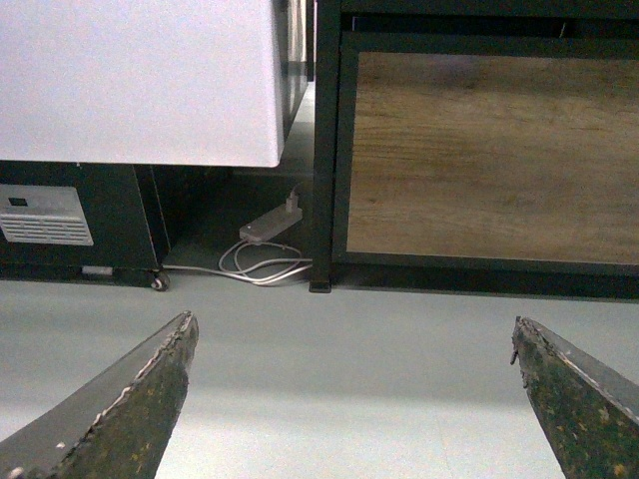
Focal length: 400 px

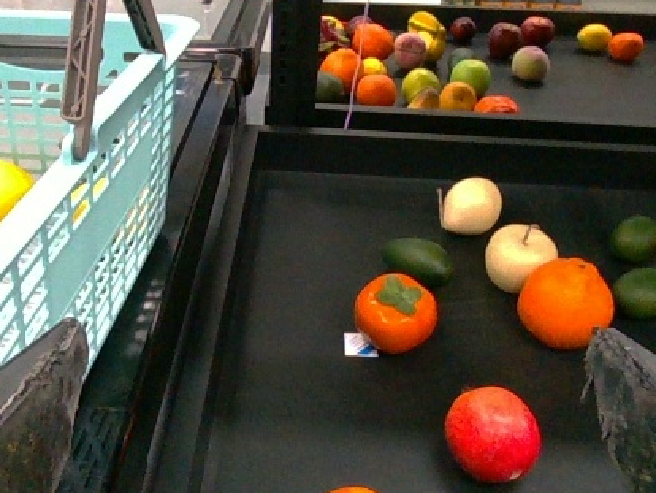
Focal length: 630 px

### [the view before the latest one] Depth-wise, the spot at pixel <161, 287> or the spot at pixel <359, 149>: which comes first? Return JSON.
{"result": "spot at pixel <359, 149>"}

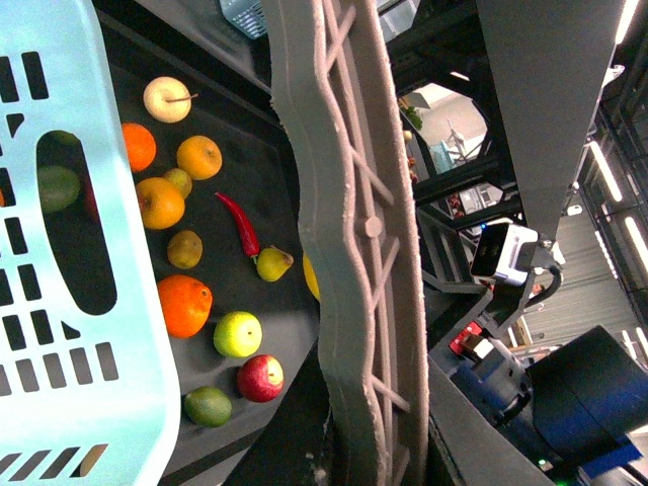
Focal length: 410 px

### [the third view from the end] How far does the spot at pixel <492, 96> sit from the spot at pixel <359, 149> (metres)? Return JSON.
{"result_m": 0.257}

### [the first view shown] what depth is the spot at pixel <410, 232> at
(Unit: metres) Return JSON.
{"result_m": 0.879}

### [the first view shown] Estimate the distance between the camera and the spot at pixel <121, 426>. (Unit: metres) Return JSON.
{"result_m": 0.068}

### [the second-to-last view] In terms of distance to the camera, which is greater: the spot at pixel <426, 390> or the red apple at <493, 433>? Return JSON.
{"result": "spot at pixel <426, 390>"}

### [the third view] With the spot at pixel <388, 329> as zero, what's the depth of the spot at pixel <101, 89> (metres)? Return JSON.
{"result_m": 0.139}

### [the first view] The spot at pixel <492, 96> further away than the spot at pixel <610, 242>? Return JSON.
{"result": false}

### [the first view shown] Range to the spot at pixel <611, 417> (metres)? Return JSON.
{"result_m": 0.070}

